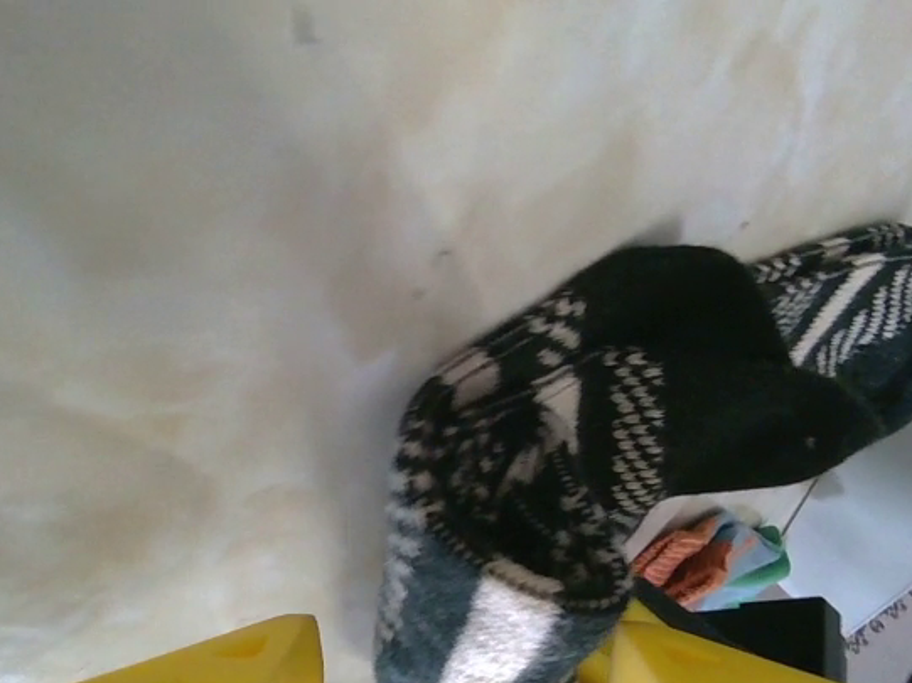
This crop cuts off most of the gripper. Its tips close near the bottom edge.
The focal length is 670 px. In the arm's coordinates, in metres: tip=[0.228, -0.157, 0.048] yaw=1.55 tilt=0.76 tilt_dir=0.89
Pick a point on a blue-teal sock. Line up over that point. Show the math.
Blue-teal sock: pixel (717, 560)
Going straight down, the gripper lands at: (409, 574)
Error right in the picture: about 0.146 m
Error up in the picture: about -0.168 m, ignoring height (the point only appears above the landing spot because of the viewpoint)
Picture right, in the arm's axes = (cos(yaw), sin(yaw)) = (cos(1.55), sin(1.55)) = (0.021, 1.000)
Picture up, in the arm's axes = (-sin(yaw), cos(yaw)) = (-1.000, 0.021)
Move = error right * picture right + error up * picture up = 0.146 * (0.021, 1.000) + (-0.168) * (-1.000, 0.021) = (0.171, 0.142) m
Target = tip + move = (0.228, -0.157) + (0.171, 0.142) = (0.399, -0.015) m
Distance to move = sqrt(0.171^2 + 0.142^2) = 0.222 m
Lined up to begin with (within 0.02 m)? 0.222 >= 0.02, so no
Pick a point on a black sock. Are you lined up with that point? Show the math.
Black sock: pixel (641, 424)
Going straight down, the gripper lands at: (409, 574)
Error right in the picture: about 0.053 m
Error up in the picture: about -0.005 m, ignoring height (the point only appears above the landing spot because of the viewpoint)
Picture right, in the arm's axes = (cos(yaw), sin(yaw)) = (cos(1.55), sin(1.55)) = (0.021, 1.000)
Picture up, in the arm's axes = (-sin(yaw), cos(yaw)) = (-1.000, 0.021)
Move = error right * picture right + error up * picture up = 0.053 * (0.021, 1.000) + (-0.005) * (-1.000, 0.021) = (0.006, 0.053) m
Target = tip + move = (0.228, -0.157) + (0.006, 0.053) = (0.234, -0.104) m
Distance to move = sqrt(0.006^2 + 0.053^2) = 0.053 m
Lined up (within 0.02 m)? 0.053 >= 0.02, so no
